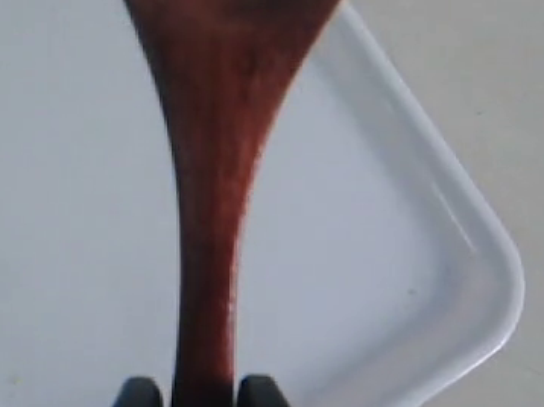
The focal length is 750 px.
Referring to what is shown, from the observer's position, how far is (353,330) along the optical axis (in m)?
0.258

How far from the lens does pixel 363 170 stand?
0.277 m

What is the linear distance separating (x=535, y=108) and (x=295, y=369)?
0.461 feet

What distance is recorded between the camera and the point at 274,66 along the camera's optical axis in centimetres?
10.0

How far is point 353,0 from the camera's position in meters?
0.298

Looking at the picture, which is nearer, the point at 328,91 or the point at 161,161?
the point at 161,161

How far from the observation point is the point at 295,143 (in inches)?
10.79

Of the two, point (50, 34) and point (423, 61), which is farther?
point (423, 61)

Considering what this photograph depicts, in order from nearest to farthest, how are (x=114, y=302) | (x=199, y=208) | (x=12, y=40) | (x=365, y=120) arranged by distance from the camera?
(x=199, y=208) < (x=114, y=302) < (x=12, y=40) < (x=365, y=120)

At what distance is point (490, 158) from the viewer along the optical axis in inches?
11.44

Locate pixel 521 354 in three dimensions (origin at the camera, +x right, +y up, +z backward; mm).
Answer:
(86, -53, -270)

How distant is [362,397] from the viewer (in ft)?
0.813

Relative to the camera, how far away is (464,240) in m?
0.276

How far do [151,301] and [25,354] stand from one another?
0.143 feet

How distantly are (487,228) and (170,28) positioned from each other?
7.87 inches

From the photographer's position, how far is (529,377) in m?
0.268

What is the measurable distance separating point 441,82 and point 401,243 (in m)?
0.068

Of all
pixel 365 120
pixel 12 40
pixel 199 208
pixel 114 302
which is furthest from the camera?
pixel 365 120

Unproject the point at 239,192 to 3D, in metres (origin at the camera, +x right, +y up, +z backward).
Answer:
(-0.004, 0.002, -0.100)

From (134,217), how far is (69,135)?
0.122 feet

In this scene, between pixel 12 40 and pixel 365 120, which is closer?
pixel 12 40

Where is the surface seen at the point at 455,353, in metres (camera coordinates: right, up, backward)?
(0.061, -0.051, -0.258)

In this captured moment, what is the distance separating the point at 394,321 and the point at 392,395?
0.026 metres
